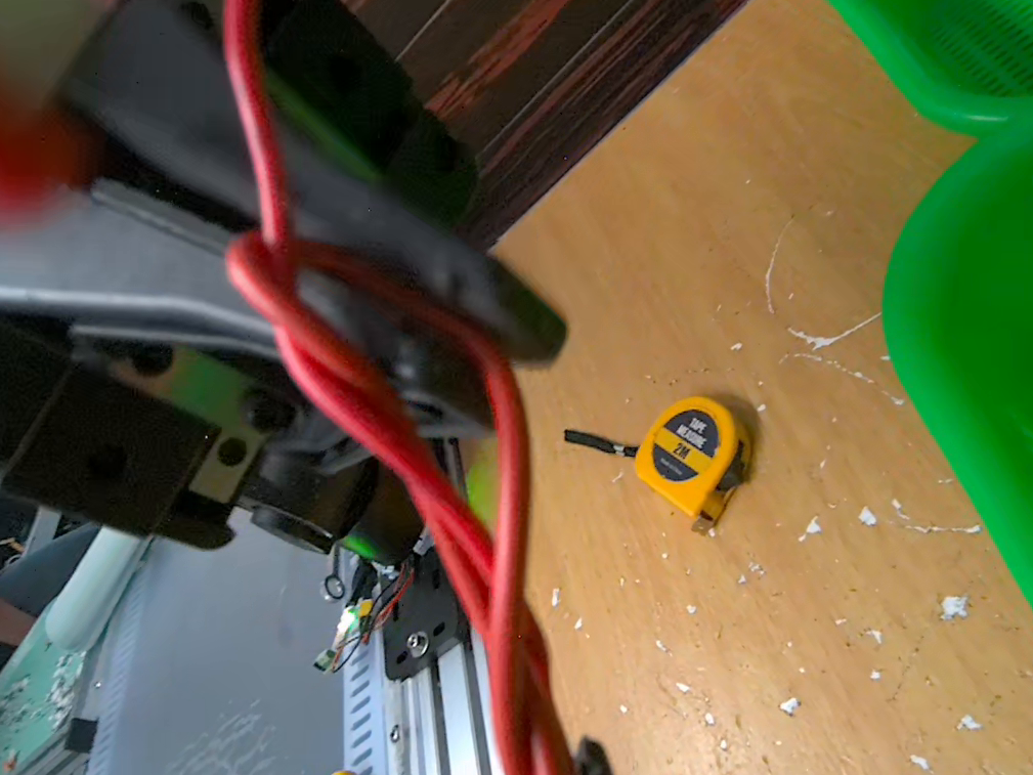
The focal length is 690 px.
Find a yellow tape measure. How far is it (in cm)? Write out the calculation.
Location: (692, 462)
Opposite edges: (657, 419), (733, 490)
Size in the image = sqrt((733 - 657)^2 + (490 - 419)^2) = 104 px
Physical size: about 5.7 cm
Distance from the camera = focal length * physical size / size in the image = 690 * 5.7 / 104 = 37.8 cm
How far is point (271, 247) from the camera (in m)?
0.072
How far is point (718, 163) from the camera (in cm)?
50.2
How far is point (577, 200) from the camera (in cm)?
60.1
